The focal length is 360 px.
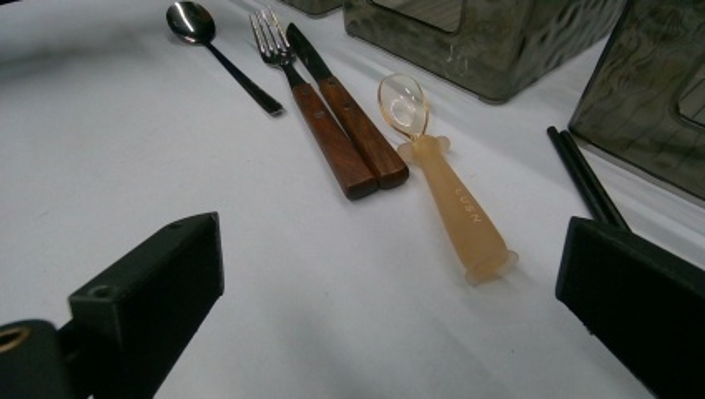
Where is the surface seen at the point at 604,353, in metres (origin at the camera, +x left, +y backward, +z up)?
(-0.086, -0.121, -0.052)

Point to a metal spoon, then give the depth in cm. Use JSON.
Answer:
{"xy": [188, 20], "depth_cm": 29.6}

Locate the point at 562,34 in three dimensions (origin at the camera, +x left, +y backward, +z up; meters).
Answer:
(-0.124, -0.209, 0.097)

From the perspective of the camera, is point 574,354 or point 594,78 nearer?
point 574,354

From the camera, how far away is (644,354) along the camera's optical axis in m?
0.070

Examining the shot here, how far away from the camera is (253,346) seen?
0.439 feet

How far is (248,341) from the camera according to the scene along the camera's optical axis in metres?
0.135

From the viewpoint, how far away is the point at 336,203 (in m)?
0.175

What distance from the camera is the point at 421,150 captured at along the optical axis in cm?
18.0

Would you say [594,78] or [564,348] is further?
[594,78]

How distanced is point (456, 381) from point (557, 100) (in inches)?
6.79

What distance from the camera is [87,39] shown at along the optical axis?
1.075ft

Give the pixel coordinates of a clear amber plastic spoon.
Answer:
[444, 182]

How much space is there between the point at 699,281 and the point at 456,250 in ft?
0.274

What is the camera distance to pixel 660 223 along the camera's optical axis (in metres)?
0.151

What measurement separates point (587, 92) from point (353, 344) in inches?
6.18

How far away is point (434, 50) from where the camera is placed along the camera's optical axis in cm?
22.4

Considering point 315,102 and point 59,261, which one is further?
point 315,102

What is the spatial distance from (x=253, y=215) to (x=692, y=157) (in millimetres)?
192
